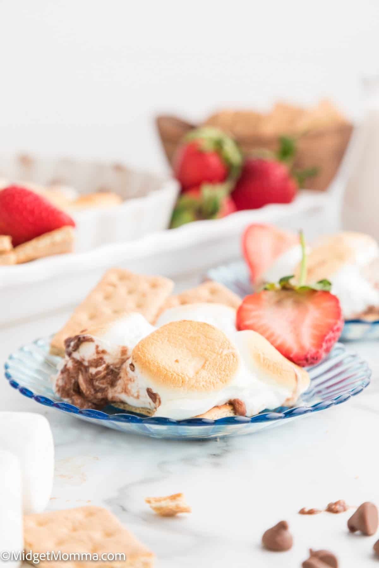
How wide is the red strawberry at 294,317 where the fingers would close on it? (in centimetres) about 4.3 cm
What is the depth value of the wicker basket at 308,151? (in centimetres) about 78.8 cm
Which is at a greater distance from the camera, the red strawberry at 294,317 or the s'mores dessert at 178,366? the red strawberry
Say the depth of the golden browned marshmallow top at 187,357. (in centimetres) about 38.9 cm
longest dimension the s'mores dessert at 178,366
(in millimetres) about 91 mm
